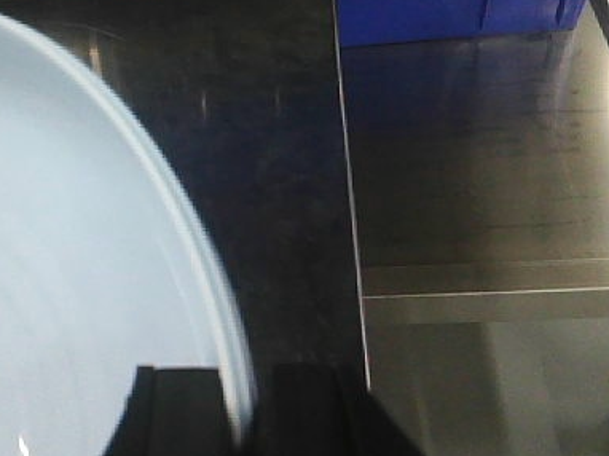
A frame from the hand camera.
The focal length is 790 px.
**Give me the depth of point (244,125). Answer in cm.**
43.0 cm from the camera.

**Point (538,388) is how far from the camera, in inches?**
I'd estimate 46.8 in.

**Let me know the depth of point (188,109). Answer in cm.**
Roughly 44.0 cm from the viewpoint.

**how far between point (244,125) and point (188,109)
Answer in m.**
Roughly 0.035 m.

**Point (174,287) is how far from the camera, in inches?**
Maybe 5.5 in.

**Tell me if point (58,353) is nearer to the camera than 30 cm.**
yes

